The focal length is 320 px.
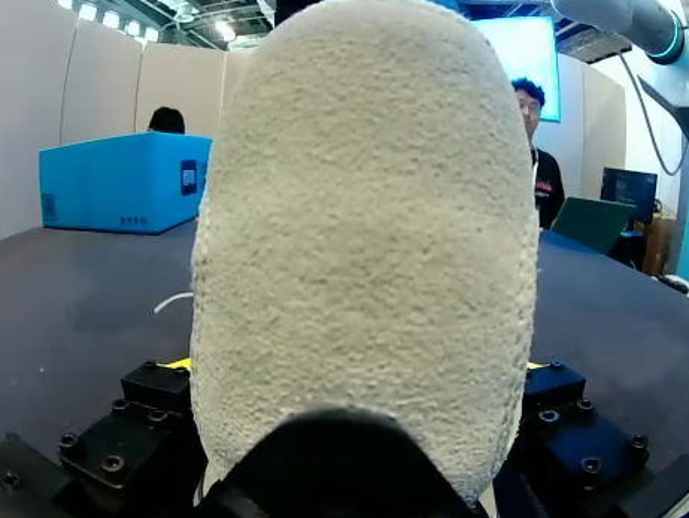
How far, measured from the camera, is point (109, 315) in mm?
174

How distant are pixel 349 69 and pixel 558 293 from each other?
281 mm

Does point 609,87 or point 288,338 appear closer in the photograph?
point 288,338

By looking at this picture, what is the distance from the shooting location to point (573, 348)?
0.16 meters

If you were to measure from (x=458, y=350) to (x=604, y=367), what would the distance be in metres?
0.17

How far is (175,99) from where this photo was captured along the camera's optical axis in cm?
210.7

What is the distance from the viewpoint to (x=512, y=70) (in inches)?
54.88

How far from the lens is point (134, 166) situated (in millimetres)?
349

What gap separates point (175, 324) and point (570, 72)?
286.6cm

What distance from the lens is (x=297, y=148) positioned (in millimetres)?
48

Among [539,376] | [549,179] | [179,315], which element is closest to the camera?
[539,376]

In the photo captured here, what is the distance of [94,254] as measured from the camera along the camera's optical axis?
28.8cm

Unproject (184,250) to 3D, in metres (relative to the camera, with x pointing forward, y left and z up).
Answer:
(0.328, 0.183, 0.007)

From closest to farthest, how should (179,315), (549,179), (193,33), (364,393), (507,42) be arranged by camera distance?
(364,393), (179,315), (549,179), (507,42), (193,33)

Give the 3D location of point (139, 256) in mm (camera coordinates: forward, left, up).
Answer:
(299, 229, -2)

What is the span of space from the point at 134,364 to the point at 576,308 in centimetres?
30.9

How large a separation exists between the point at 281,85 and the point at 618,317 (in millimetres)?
282

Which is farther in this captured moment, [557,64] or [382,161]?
[557,64]

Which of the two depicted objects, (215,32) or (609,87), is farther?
(215,32)

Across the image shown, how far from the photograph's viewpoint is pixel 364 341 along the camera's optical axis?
0.05 m

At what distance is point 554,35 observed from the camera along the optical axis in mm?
1142

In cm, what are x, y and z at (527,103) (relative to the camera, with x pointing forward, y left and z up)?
(103.4, -76.1, 63.0)

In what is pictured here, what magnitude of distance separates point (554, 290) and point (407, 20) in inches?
11.07
